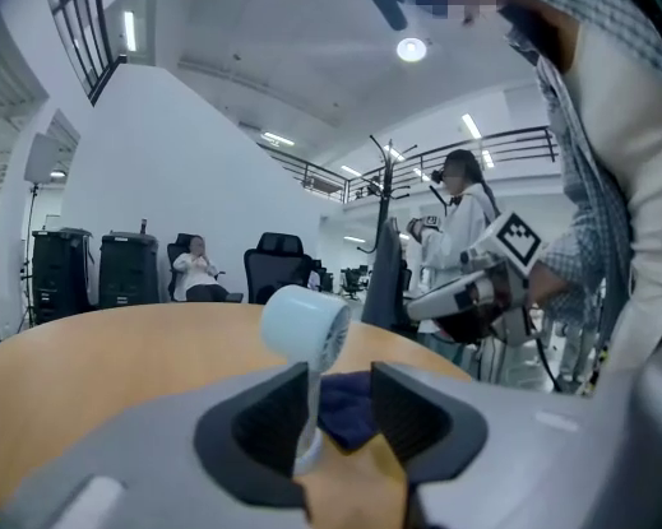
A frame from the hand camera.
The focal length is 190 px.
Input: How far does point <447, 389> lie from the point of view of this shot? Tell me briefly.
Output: From where the picture was taken, point <447, 389> is about 6.5 centimetres away.
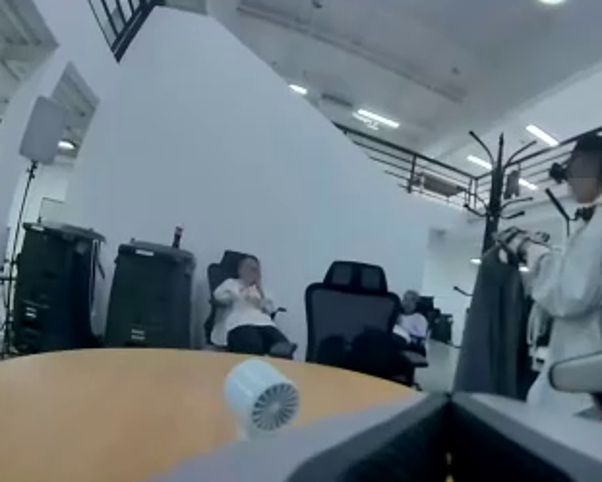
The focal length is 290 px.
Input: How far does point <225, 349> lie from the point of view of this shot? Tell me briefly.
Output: From where the picture was taken, point <225, 349> is about 187.5 centimetres away.
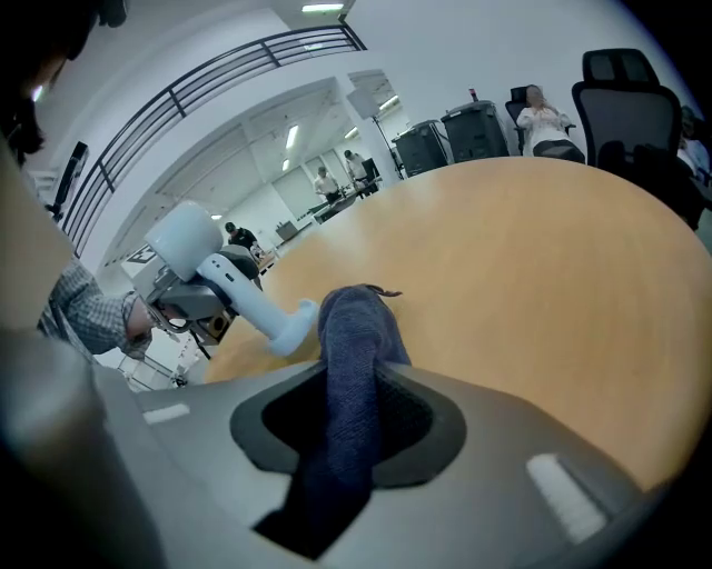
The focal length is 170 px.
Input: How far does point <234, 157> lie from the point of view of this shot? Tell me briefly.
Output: From where the picture was taken, point <234, 157> is about 179.1 centimetres away.
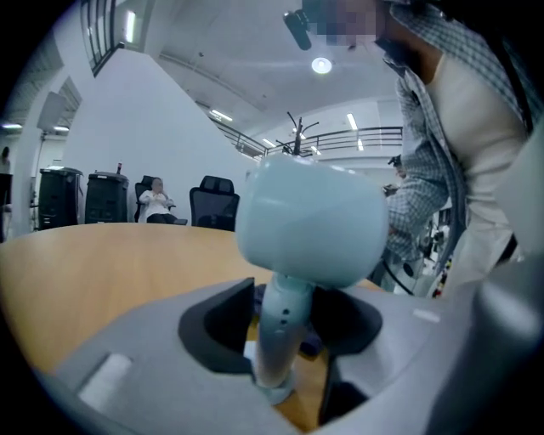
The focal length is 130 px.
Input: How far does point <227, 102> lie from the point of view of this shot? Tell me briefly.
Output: From where the picture was taken, point <227, 102> is about 282.8 centimetres away.
